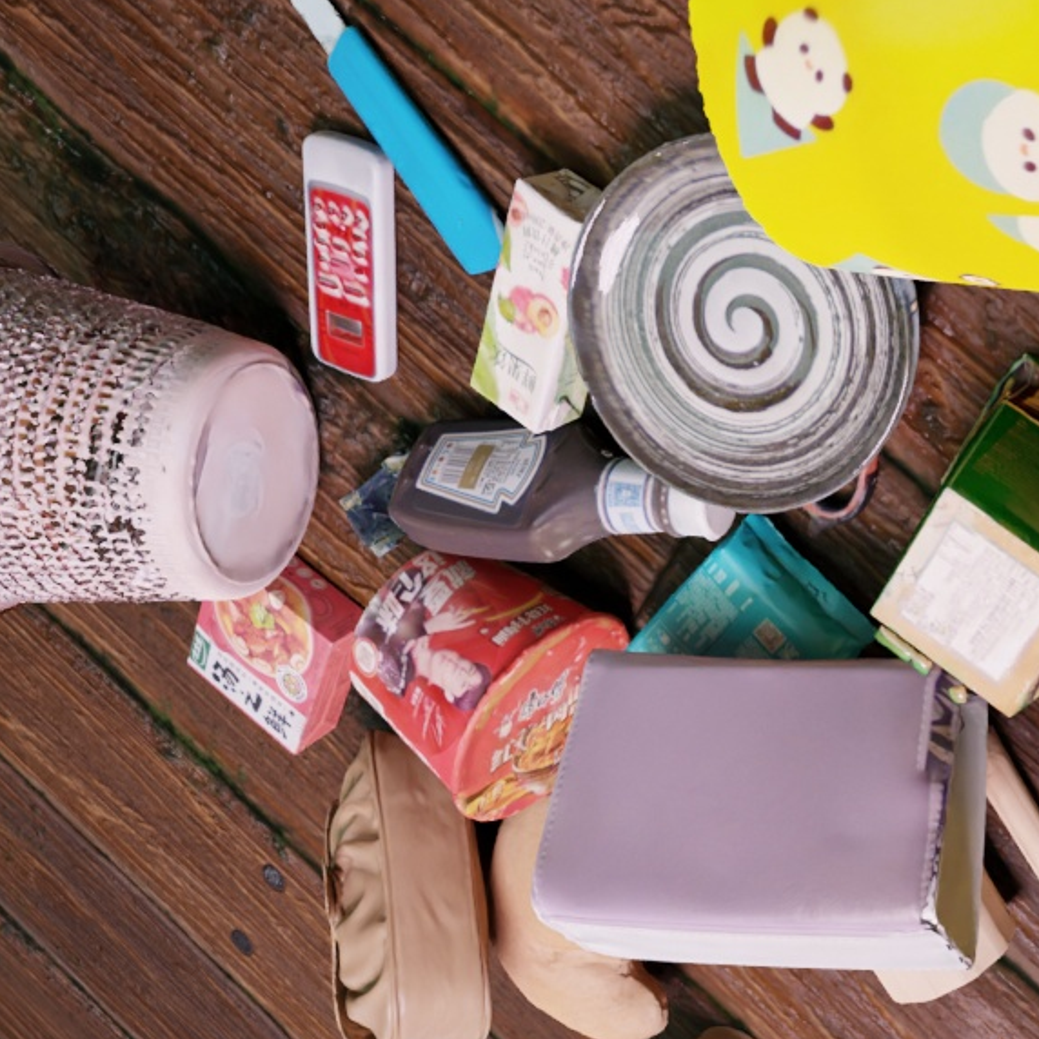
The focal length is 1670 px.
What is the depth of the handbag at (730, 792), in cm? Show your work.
Edge pixels: (546, 809), (985, 809)
Actual size ≈ 20.8 cm
Size in the image = 985 - 546 = 439 px
Depth = focal length × actual size / size in the image = 1670 × 20.8 / 439 = 79.1 cm
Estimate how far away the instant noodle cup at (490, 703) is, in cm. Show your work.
Edge pixels: (357, 622), (568, 734)
Actual size ≈ 13.5 cm
Size in the image = √((568 - 357)² + (734 - 622)²) = 239 px
Depth = focal length × actual size / size in the image = 1670 × 13.5 / 239 = 94.3 cm
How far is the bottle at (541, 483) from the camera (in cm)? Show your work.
Edge pixels: (390, 494), (735, 516)
Actual size ≈ 18.3 cm
Size in the image = √((735 - 390)² + (516 - 494)²) = 346 px
Depth = focal length × actual size / size in the image = 1670 × 18.3 / 346 = 88.3 cm
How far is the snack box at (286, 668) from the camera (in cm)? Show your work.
Edge pixels: (199, 606), (336, 725)
Actual size ≈ 12.0 cm
Size in the image = √((336 - 199)² + (725 - 606)²) = 181 px
Depth = focal length × actual size / size in the image = 1670 × 12.0 / 181 = 110.7 cm
